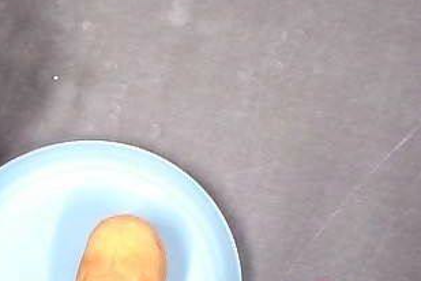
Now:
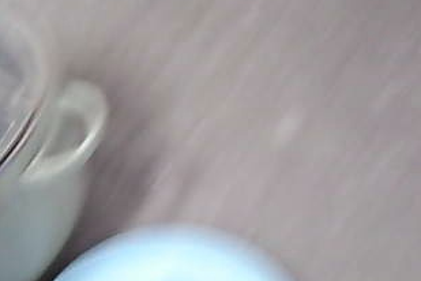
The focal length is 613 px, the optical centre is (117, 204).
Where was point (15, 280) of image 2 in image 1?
out of view
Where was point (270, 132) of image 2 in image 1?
[163, 16]
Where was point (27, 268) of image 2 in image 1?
out of view
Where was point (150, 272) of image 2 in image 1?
[58, 184]
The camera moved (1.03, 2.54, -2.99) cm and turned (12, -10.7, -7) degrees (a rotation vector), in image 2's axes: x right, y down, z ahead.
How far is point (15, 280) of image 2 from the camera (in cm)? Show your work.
Match in image 1: out of view, so can't triangulate
Depth ≈ 42.5 cm
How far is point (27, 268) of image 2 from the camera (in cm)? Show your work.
Match in image 1: out of view, so can't triangulate
Depth ≈ 42.6 cm
